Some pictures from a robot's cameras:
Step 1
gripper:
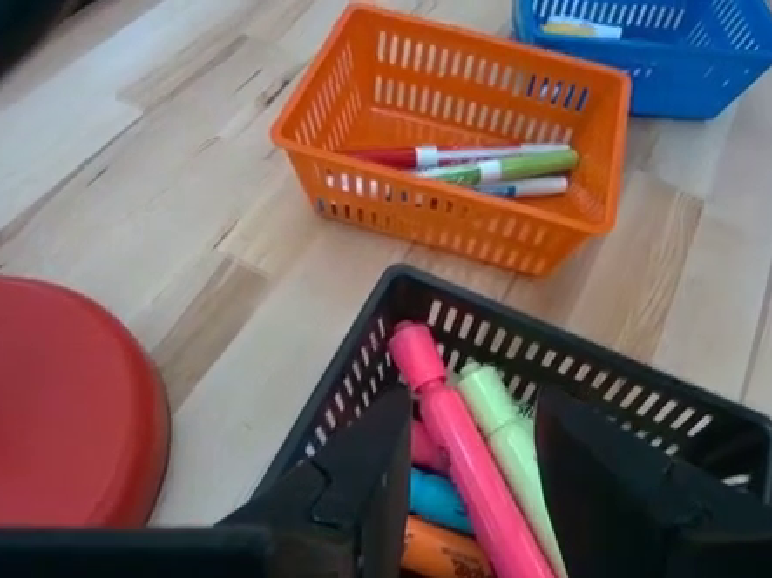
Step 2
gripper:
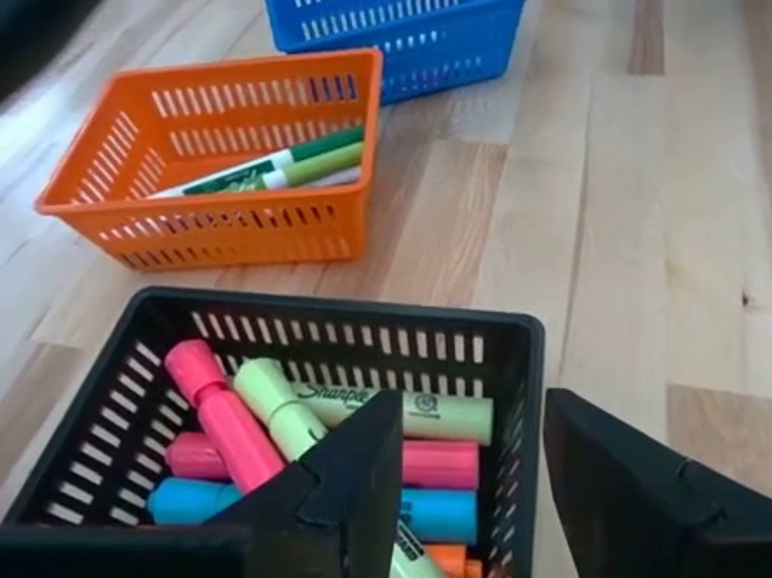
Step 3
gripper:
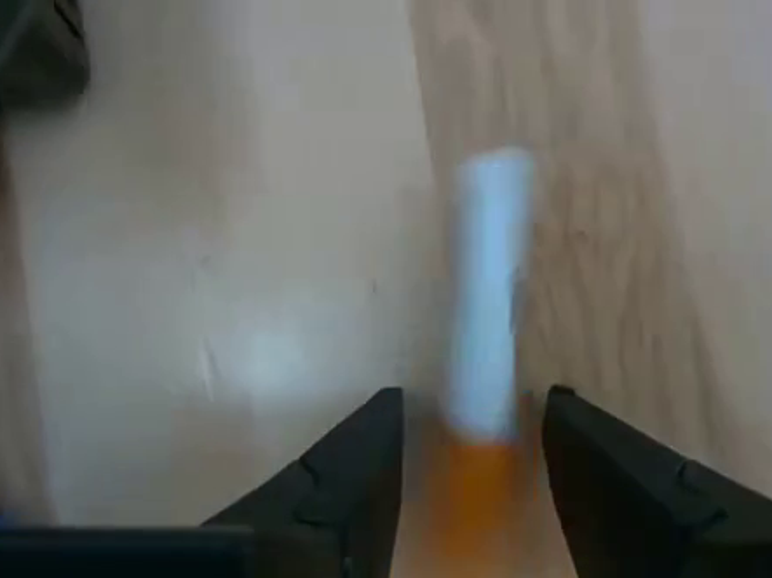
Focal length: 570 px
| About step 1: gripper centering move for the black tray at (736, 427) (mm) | 102 right / 51 down |
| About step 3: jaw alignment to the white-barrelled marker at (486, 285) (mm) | 2 right / 23 up |
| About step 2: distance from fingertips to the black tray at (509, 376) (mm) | 97 |
